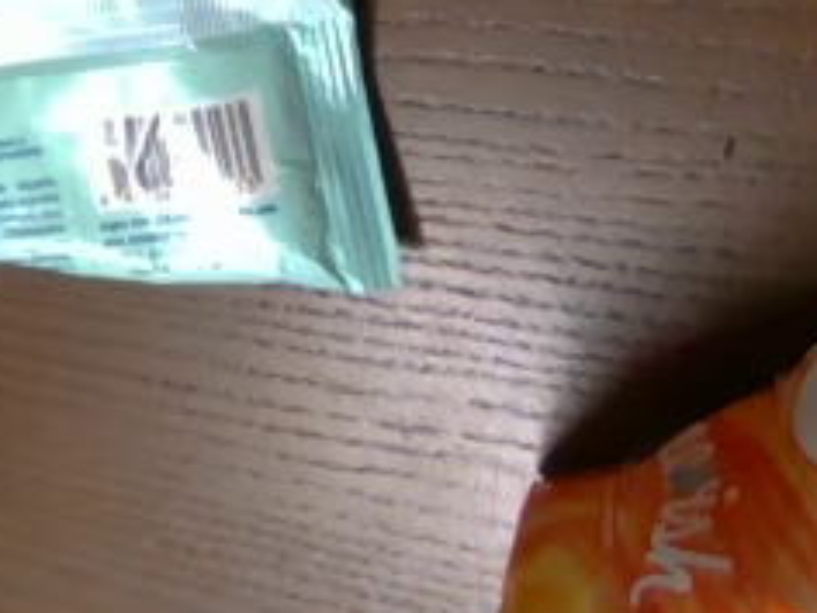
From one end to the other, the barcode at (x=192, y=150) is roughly 0.025 m.
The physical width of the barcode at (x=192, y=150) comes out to 0.014 m.
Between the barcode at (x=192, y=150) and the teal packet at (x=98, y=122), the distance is 0.015 m.
